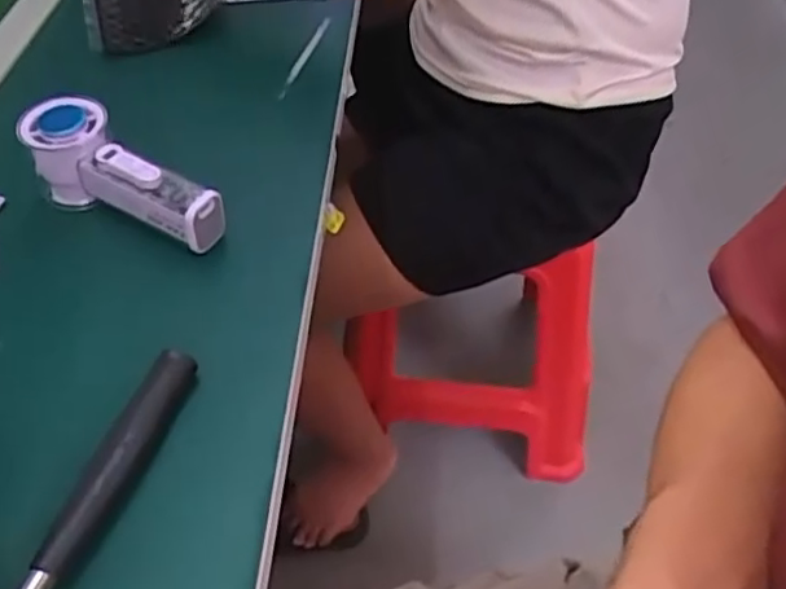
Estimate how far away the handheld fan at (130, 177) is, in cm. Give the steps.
Opposite edges: (24, 113), (208, 251)
Real span ≈ 15.7 cm
Apparent span = sqrt((208 - 24)^2 + (251 - 113)^2) = 230 px
Focal length ≈ 800 px
Distance = focal length * real span / apparent span = 800 * 15.7 / 230 = 54.6 cm
